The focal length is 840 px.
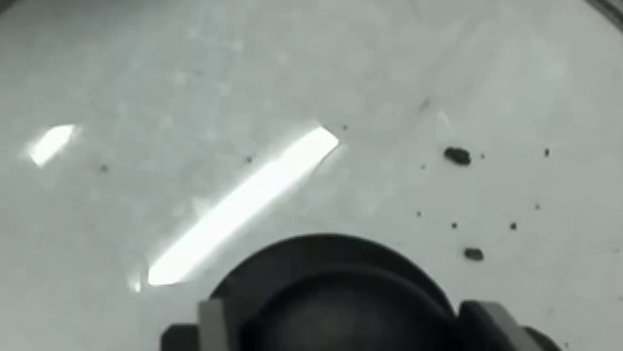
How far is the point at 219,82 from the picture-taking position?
22.1 cm

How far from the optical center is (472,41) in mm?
230

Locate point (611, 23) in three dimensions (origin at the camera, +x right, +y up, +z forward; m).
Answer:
(0.076, 0.038, 0.235)

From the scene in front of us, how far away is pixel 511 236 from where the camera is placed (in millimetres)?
224

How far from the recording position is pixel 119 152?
0.706 feet

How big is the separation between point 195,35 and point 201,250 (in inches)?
2.21

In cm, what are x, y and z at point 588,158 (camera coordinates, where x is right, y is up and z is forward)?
(7.0, 0.4, 22.9)

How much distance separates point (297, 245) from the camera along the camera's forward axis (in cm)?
17.9

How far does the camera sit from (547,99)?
23.0 centimetres

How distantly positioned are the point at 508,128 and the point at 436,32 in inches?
1.22

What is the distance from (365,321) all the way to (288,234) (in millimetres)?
59

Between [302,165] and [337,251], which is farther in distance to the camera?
[302,165]

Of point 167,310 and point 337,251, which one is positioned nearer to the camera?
point 337,251

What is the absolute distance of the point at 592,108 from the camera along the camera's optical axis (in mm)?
231

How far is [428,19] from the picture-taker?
229 millimetres

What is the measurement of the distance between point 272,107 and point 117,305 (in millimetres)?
66
